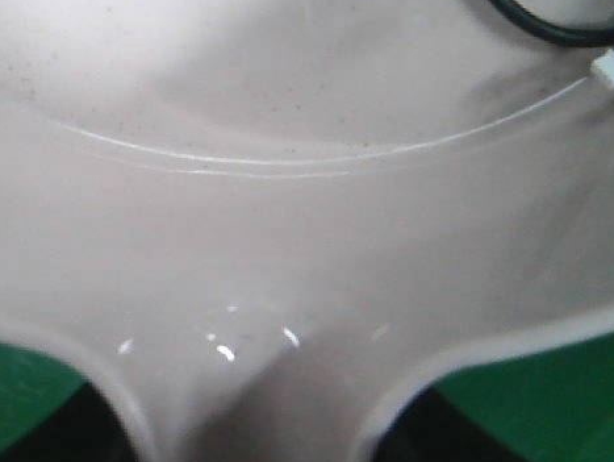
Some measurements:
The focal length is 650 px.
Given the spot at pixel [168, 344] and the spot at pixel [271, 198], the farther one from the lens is the spot at pixel [271, 198].
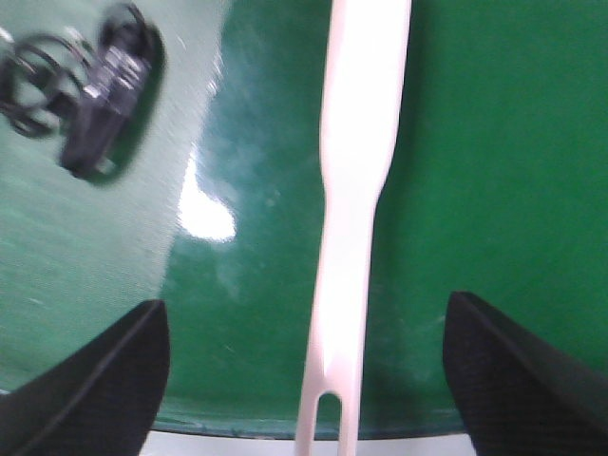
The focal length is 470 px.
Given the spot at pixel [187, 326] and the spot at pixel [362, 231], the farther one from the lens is the spot at pixel [187, 326].
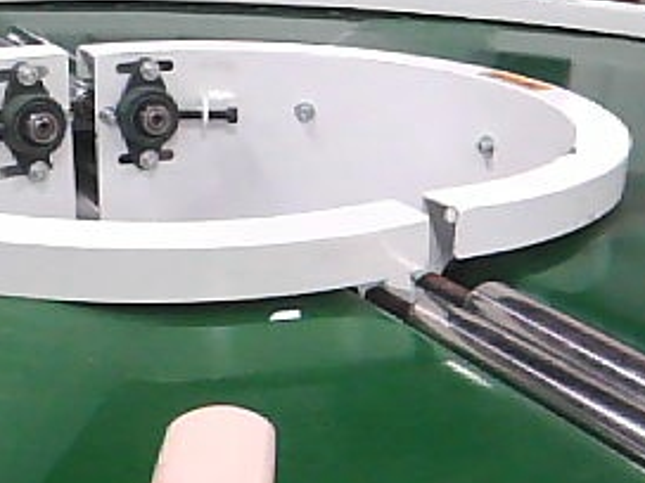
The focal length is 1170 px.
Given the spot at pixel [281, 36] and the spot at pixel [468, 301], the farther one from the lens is the spot at pixel [281, 36].
